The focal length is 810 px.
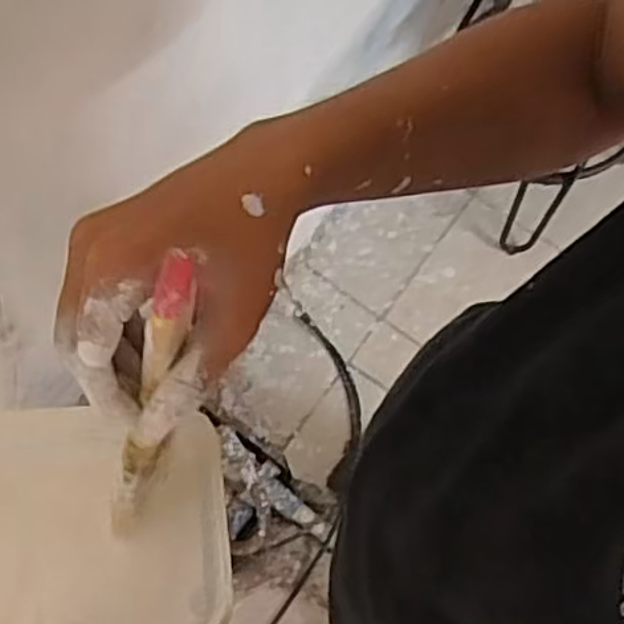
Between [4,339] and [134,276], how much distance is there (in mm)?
467

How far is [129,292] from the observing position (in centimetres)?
30.3

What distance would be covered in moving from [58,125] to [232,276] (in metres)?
0.388

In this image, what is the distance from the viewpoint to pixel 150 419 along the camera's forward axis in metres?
0.326

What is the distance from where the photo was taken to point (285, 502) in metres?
1.332

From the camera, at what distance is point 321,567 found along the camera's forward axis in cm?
130.2

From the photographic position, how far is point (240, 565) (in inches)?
50.84

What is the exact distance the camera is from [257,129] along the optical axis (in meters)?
0.365

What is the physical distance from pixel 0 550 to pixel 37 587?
0.028 metres

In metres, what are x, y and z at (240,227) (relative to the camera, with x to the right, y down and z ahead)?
(-0.029, -0.032, 0.322)

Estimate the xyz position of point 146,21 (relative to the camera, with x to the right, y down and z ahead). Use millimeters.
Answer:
(-131, -221, 659)

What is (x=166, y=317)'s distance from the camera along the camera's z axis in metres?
0.303

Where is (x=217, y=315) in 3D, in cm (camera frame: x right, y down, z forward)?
(-3.8, 0.3, 32.0)

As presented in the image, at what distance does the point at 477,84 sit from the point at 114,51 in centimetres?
35.3

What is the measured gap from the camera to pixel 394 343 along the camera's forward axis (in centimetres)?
145.7

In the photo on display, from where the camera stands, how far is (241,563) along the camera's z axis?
4.249 feet
